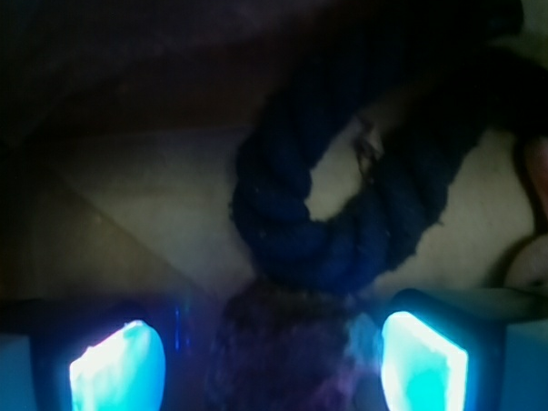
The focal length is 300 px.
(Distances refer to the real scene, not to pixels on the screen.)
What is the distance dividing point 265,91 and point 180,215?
0.123 ft

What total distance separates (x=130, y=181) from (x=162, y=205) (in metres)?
0.010

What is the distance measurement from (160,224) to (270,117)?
37mm

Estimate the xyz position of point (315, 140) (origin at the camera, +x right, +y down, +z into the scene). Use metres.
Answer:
(0.009, -0.014, 0.066)

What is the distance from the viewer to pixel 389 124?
0.260 feet

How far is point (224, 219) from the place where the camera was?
76mm

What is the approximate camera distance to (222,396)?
0.071 metres

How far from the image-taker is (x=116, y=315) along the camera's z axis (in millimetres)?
58

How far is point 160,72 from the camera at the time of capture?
68 millimetres

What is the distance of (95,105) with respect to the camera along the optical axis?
0.068m

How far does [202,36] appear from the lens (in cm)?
6.6

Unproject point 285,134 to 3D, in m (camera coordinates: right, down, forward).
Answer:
(0.003, -0.015, 0.065)

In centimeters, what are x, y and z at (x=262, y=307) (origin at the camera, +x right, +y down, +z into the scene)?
(-0.3, 2.5, 7.2)

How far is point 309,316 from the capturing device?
72 millimetres

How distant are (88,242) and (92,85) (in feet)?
0.125

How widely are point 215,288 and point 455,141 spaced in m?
0.066

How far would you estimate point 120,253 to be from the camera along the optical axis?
73mm

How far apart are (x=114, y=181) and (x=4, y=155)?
3.0cm
